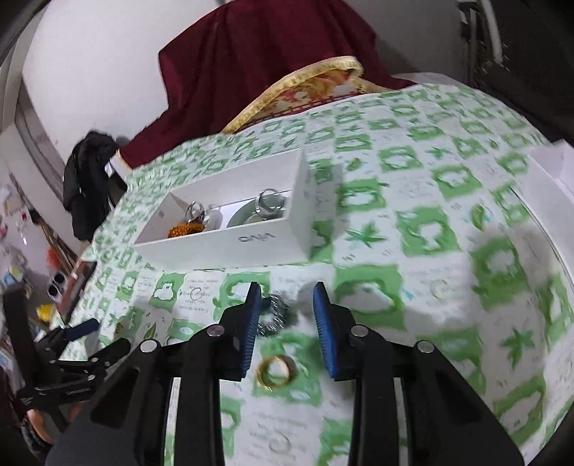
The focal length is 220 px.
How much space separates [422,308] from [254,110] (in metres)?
0.47

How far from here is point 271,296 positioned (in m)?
0.15

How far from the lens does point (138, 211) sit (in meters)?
0.39

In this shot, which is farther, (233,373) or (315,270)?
(315,270)

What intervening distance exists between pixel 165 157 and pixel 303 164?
49.0 cm

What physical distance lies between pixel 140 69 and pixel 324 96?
31.82 inches

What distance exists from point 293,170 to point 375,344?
0.18 metres

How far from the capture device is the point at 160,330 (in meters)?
0.16

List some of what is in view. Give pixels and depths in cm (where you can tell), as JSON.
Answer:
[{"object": "gold ring", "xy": [276, 371]}, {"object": "desk", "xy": [451, 287], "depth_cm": 10.4}]

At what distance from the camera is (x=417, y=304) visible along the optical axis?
0.11 metres

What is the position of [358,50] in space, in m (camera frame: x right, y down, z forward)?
(0.137, -0.349, 0.299)

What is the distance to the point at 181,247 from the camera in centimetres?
17.7

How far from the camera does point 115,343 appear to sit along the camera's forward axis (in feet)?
0.49

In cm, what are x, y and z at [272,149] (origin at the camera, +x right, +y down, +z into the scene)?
(-2.1, -12.3, 31.1)

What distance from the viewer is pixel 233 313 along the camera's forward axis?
90 mm

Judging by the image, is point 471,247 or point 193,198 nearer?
point 471,247

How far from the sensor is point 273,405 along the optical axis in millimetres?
98

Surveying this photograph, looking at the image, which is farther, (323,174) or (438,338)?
(323,174)
